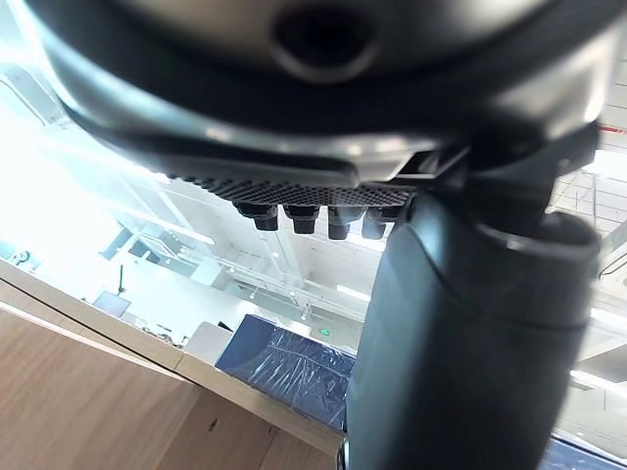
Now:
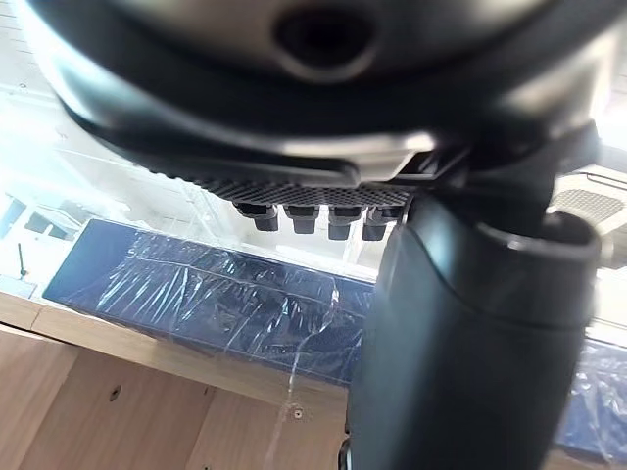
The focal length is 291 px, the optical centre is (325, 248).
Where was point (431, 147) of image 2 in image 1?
on the gripper
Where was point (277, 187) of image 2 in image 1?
on the gripper
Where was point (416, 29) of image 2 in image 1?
on the gripper
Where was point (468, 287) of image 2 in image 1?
on the gripper
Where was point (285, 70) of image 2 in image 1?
on the gripper
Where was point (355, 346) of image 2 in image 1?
hidden
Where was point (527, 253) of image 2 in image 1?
on the gripper
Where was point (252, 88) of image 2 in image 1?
on the gripper
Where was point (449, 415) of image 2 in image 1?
on the gripper
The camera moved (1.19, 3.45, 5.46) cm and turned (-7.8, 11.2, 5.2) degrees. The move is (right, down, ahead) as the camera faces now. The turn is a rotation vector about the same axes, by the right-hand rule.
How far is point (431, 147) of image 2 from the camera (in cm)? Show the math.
Match in image 1: it moves with the camera, so can't triangulate
Depth ≈ 4.8 cm
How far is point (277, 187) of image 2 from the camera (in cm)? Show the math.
Match in image 1: it moves with the camera, so can't triangulate
Depth ≈ 6.6 cm
